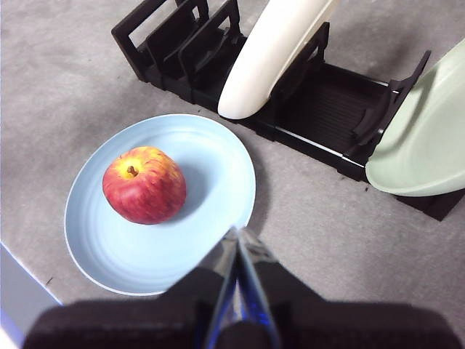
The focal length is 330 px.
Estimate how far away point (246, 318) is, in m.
0.106
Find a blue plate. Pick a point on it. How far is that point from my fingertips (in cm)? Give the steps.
Where the fingertips would meet: at (237, 236), depth ≈ 13.4 cm
Blue plate: at (129, 258), depth ≈ 32.4 cm
Ahead = object depth − fingertip depth = 32.4 − 13.4 = 19.0 cm
Right of the fingertips ≈ -10.7 cm
Down from the fingertips ≈ 5.8 cm
Total distance = √(ahead² + right² + down²) = √(19.0² + (-10.7)² + 5.8²) = 22.6 cm
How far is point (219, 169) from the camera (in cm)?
35.7
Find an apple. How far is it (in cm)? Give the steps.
Pixel: (142, 183)
Opposite edges: (117, 158), (173, 215)
Span in the image = √((173 − 117)² + (215 − 158)²) = 80 px
Physical span ≈ 7.5 cm
Depth = focal length × physical span ÷ span in the image = 330 × 7.5 ÷ 80 = 30.9 cm
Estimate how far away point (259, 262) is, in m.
0.100
